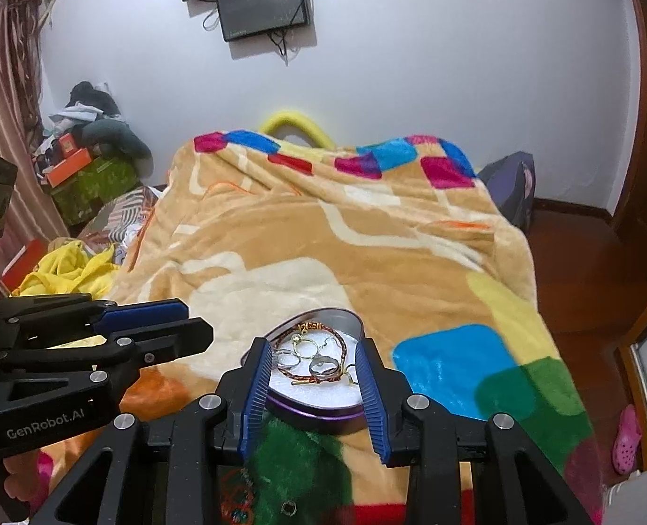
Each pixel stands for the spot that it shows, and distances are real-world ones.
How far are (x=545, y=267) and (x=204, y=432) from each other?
144.0cm

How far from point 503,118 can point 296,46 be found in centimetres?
103.6

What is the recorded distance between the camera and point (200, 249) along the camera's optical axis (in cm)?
36.7

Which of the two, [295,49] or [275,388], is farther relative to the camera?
[295,49]

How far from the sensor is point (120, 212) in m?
0.94

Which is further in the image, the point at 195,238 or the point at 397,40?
the point at 397,40

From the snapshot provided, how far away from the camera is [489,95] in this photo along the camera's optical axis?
3.434ft

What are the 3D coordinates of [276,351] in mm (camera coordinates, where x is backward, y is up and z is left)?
(-220, -70, 37)

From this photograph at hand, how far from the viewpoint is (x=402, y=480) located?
13.6 cm

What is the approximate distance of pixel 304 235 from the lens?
34.6cm

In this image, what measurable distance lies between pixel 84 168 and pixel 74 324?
1.60 m

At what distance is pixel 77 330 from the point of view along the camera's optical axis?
0.377 feet

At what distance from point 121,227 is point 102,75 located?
3.940 feet

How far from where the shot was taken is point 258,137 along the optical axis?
73.2cm

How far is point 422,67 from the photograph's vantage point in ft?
3.40

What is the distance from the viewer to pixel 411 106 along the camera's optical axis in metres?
1.18

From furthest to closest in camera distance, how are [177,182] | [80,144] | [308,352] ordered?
[80,144], [177,182], [308,352]

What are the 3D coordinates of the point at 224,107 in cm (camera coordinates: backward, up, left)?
(-127.6, 80.2, 49.1)

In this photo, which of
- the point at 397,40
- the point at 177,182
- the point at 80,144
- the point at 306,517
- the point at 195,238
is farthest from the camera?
the point at 80,144

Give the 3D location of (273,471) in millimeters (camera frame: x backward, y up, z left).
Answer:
(-156, -140, 32)

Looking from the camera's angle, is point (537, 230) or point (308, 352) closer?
point (308, 352)

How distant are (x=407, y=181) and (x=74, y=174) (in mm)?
1603

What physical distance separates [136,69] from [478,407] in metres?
1.91
